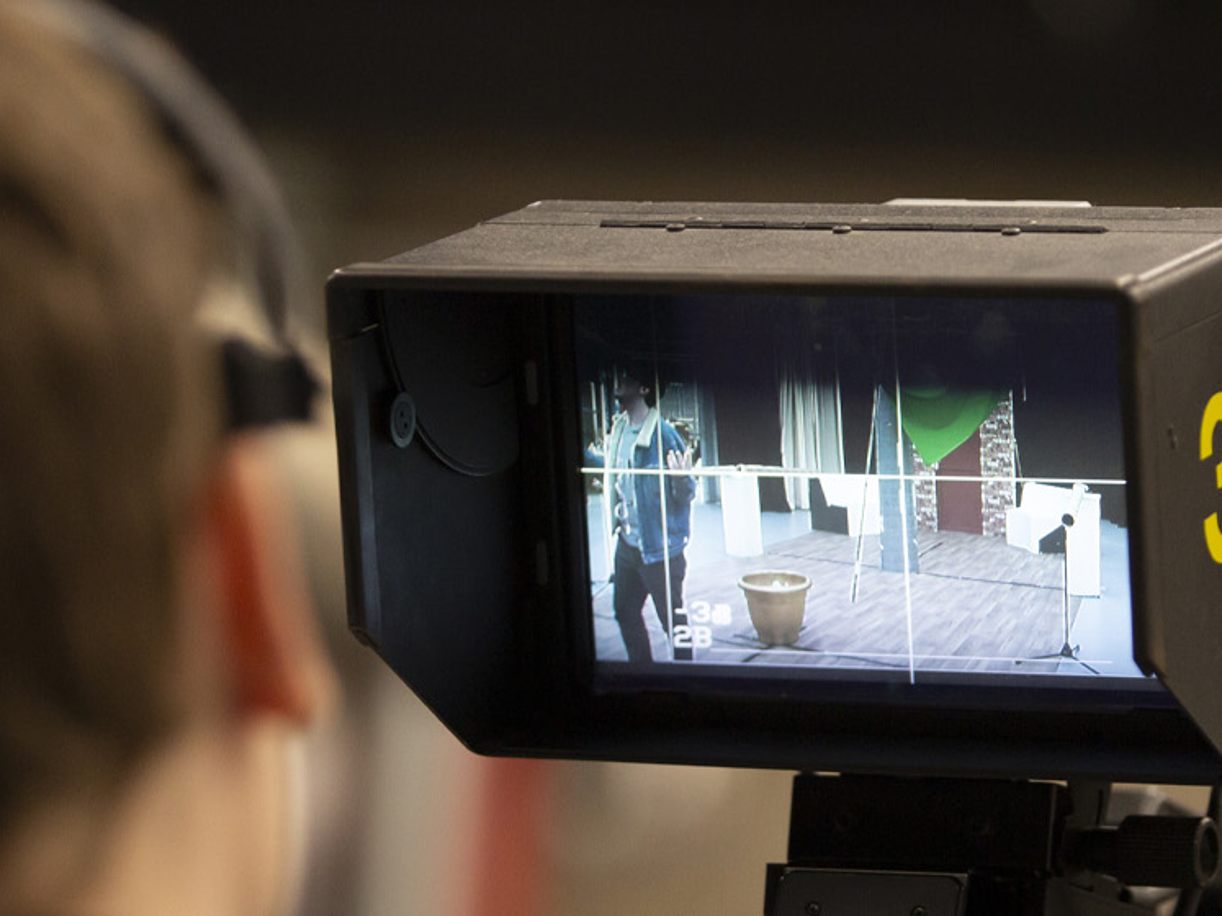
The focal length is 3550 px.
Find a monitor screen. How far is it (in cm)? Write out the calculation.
Location: (856, 491)
Edges: (583, 465), (1123, 517)
Span in pixels = sqrt((1123 - 583)**2 + (517 - 465)**2) = 542 px
Actual span ~ 15.2 cm
Depth = focal length * actual span / span in pixels = 3550 * 15.2 / 542 = 99.6 cm
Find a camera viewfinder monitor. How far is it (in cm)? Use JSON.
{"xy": [879, 484], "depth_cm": 99.0}
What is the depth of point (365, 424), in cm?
96.6
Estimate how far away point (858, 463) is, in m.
0.99
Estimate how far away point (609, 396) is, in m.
1.02
